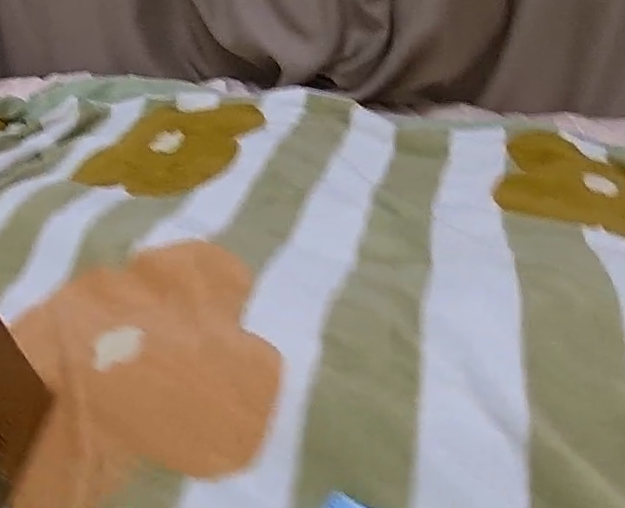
Depth of the point at (251, 463) from the viewer, in centimetres? Use a full sentence. -> The point at (251, 463) is at a depth of 30.6cm.
The point at (343, 178) to the green-striped blanket at (421, 325), how far, in centimetres? Reply in plain English. -> Straight-line distance, the point at (343, 178) to the green-striped blanket at (421, 325): 29.7cm.
For the point at (57, 331) and the green-striped blanket at (421, 325), how much farther from the camera is the first, in centimetres? Use a full sentence. -> The camera's distance to the point at (57, 331) is greater than its distance to the green-striped blanket at (421, 325) by 5.4cm.
